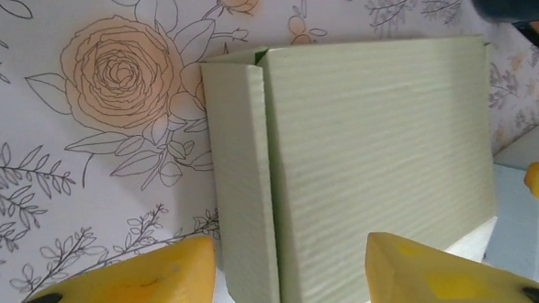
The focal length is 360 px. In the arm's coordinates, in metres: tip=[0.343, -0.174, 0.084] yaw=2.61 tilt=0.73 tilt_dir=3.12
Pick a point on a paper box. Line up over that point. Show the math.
Paper box: pixel (342, 141)
Going straight down, the gripper lands at: (189, 192)
Offset right in the image ≈ 0.039 m
Offset up in the image ≈ 0.022 m
Image right, in the arm's axes = (cos(yaw), sin(yaw)) = (cos(2.61), sin(2.61)) = (-0.862, 0.507)
Image up, in the arm's axes = (-sin(yaw), cos(yaw)) = (-0.507, -0.862)
Move = offset right · image right + offset up · image up = 0.039 · (-0.862, 0.507) + 0.022 · (-0.507, -0.862) = (-0.045, 0.001) m
Goal = tip + move = (0.343, -0.174) + (-0.045, 0.001) = (0.298, -0.173) m
Distance to move = √((-0.045)² + 0.001²) = 0.045 m
Already lined up (within 0.02 m)? 0.045 ≥ 0.02, so no
